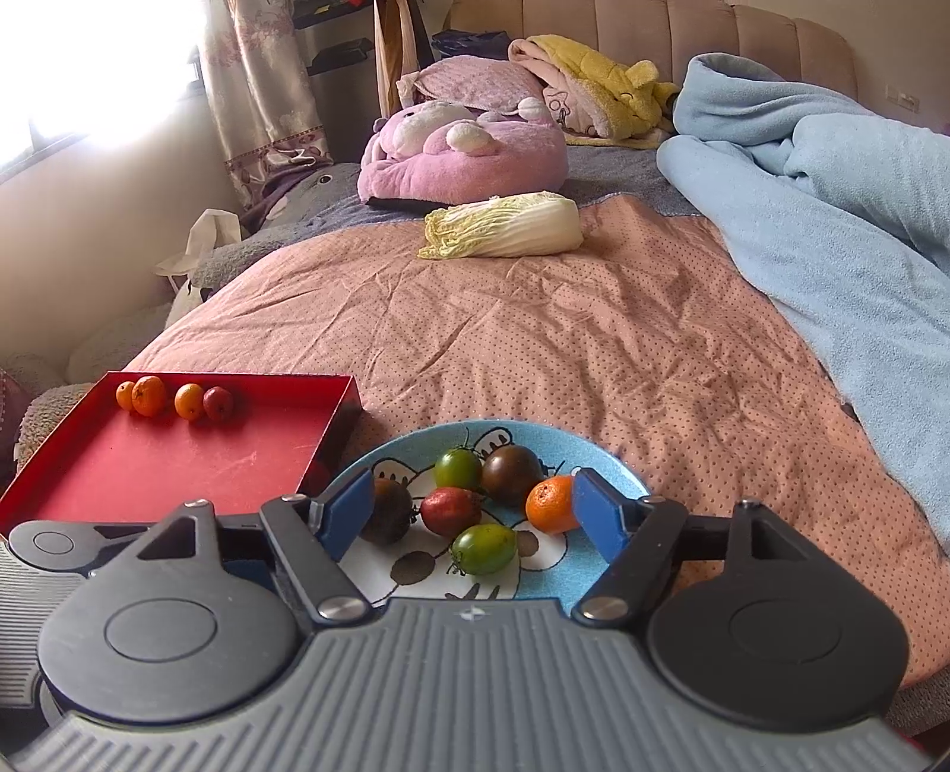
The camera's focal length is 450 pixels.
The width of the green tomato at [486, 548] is 35mm.
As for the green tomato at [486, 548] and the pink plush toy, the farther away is the pink plush toy.
